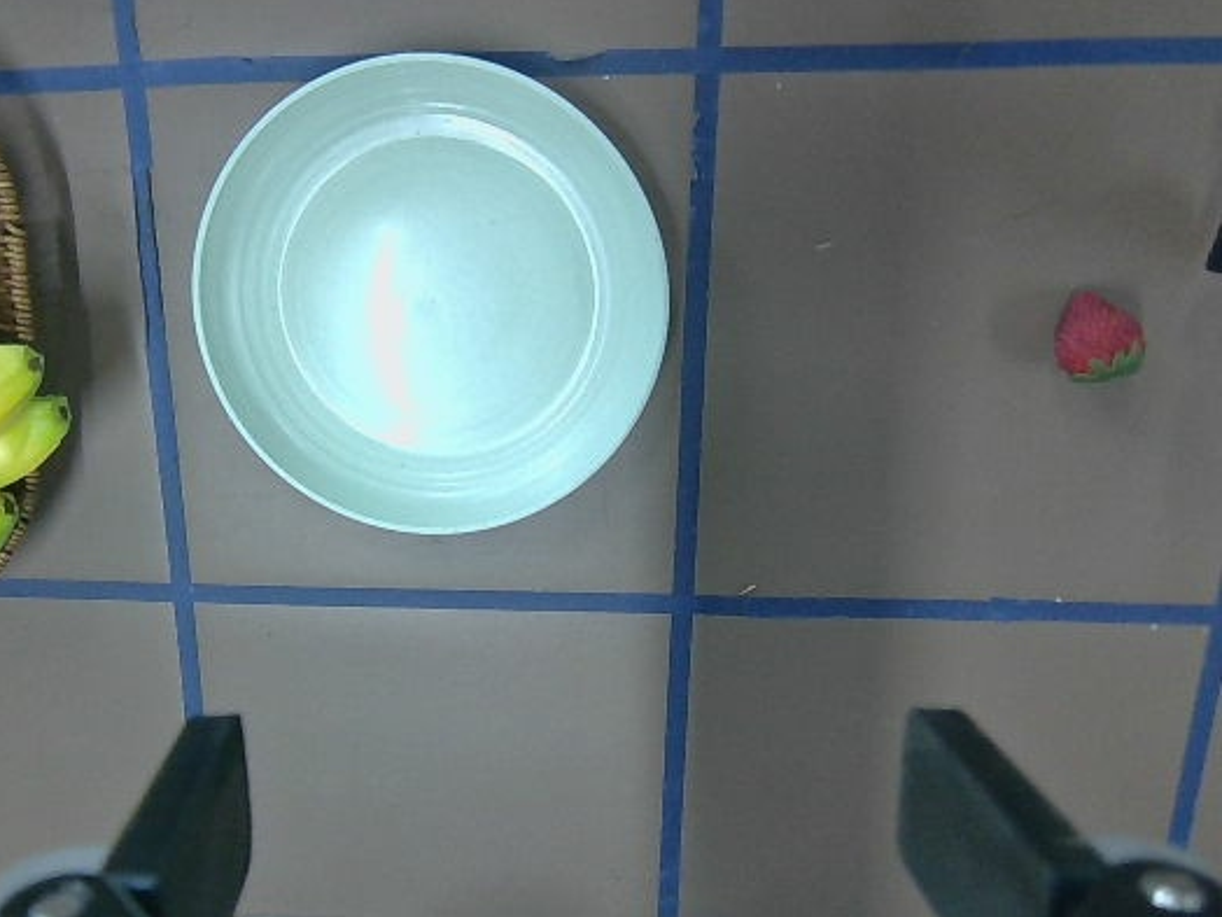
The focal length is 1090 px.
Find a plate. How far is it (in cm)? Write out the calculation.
Position in the image: (432, 267)
Edge pixels: (259, 123), (600, 464)
Size in the image = sqrt((600 - 259)^2 + (464 - 123)^2) = 482 px
Actual size ≈ 19.8 cm
Distance = focal length * actual size / size in the image = 1090 * 19.8 / 482 = 44.8 cm
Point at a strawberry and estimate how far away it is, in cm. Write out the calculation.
Position in the image: (1099, 341)
Edge pixels: (1099, 297), (1099, 381)
Size in the image = 381 - 297 = 84 px
Actual size ≈ 3.4 cm
Distance = focal length * actual size / size in the image = 1090 * 3.4 / 84 = 44.1 cm
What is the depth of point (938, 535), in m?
0.48
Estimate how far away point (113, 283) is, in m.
0.49
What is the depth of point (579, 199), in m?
0.45
